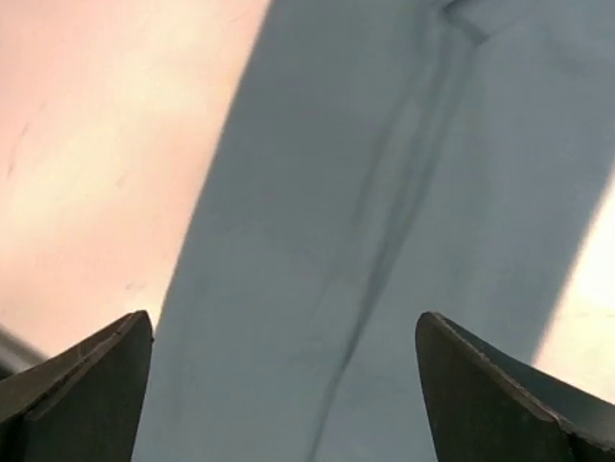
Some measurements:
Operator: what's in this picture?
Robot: A piece of grey-blue cloth lies on a light, peach-toned surface, with two dark gripper fingers at the bottom of the view.
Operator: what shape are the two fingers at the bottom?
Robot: They look like dark wedges with blunt, rounded tips.
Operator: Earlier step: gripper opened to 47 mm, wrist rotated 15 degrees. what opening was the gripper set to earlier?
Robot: 47 mm
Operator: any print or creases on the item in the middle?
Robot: No print that I can see, just a long crease running along it.
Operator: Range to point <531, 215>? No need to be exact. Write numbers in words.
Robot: Fifteen inches.
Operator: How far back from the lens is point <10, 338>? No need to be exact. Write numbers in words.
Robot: Seventeen inches.
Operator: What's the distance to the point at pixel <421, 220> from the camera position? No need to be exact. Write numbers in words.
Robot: Fifteen inches.
